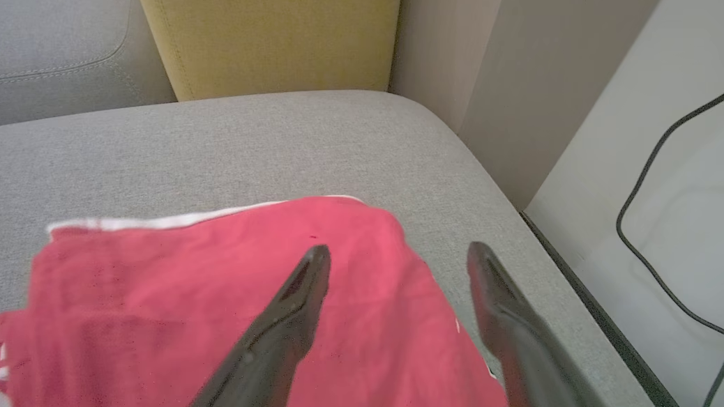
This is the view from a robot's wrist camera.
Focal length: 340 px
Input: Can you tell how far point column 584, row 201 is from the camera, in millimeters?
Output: Depth: 531mm.
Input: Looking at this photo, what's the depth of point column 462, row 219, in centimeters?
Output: 26.5cm, roughly.
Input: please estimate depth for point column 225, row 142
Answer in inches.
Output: The camera is 12.0in from point column 225, row 142.
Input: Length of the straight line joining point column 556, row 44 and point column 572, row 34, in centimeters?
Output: Just about 1.9cm.
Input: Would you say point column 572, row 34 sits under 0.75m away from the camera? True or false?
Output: true
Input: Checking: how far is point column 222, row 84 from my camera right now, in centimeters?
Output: It's about 45.7cm away.
